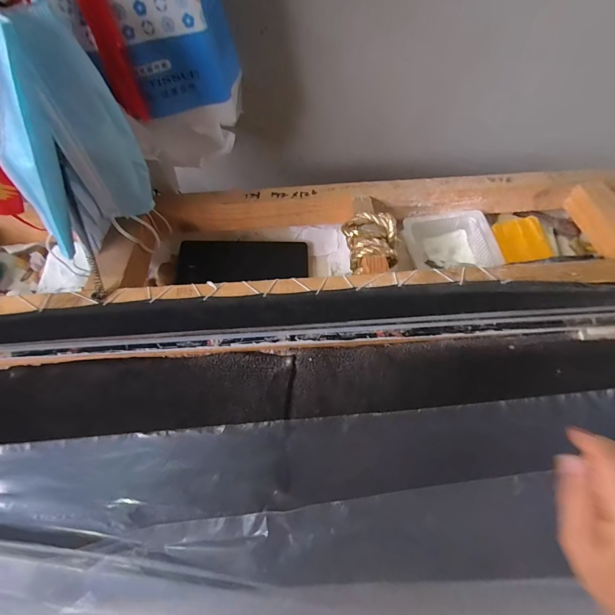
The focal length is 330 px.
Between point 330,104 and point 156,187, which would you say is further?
point 330,104

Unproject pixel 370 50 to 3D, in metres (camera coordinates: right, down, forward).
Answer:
(0.088, -0.364, 0.478)

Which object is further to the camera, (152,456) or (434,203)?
(434,203)

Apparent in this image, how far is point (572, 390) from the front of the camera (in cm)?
35.8

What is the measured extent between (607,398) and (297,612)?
367 mm

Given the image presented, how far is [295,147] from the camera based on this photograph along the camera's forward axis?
1.684 feet

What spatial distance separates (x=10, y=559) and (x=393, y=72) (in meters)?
0.73

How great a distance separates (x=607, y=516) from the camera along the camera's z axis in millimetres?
242

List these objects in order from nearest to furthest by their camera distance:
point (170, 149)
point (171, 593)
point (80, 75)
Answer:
point (80, 75) < point (171, 593) < point (170, 149)

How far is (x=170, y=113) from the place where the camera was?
0.34 meters

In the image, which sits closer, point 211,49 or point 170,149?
point 211,49

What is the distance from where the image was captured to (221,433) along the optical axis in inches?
13.21

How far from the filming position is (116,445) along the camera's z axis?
0.33 metres

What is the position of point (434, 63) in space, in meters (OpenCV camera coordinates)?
(0.194, -0.374, 0.520)

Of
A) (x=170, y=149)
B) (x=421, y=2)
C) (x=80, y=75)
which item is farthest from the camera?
(x=421, y=2)

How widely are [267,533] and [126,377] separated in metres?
0.22

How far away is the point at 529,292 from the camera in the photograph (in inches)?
12.41

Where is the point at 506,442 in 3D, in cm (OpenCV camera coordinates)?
(19.8, 13.5, 33.6)

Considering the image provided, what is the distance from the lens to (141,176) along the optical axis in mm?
318

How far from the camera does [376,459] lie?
327 mm

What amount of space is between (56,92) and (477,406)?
46.3 cm

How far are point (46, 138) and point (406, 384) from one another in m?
0.38

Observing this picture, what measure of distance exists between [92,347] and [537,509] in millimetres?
471
